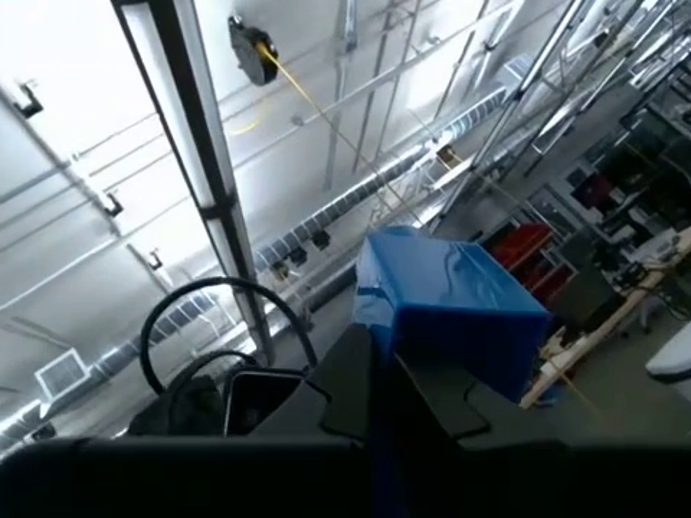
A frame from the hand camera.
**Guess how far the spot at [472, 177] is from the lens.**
548.8cm.

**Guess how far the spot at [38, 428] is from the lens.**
367.8cm.

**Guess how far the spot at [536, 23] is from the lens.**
479.0cm.

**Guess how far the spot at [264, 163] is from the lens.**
357.0cm.

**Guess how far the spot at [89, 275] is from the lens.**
325.7cm.

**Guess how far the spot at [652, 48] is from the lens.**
528.4cm.

